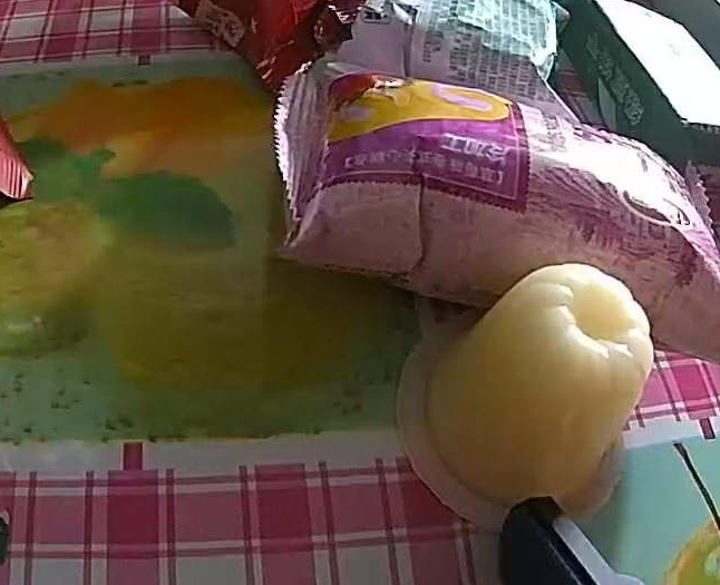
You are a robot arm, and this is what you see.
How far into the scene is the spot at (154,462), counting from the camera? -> Approx. 11.5 centimeters.
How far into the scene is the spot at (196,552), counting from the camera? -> Approx. 10.7 centimeters.
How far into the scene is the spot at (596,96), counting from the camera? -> Approx. 19.8 centimeters.
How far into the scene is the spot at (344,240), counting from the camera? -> Approx. 12.0 centimeters.
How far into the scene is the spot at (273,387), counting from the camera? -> Approx. 12.9 centimeters.
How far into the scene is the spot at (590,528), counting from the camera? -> Approx. 12.3 centimeters.
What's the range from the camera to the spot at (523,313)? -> Approx. 10.8 centimeters.
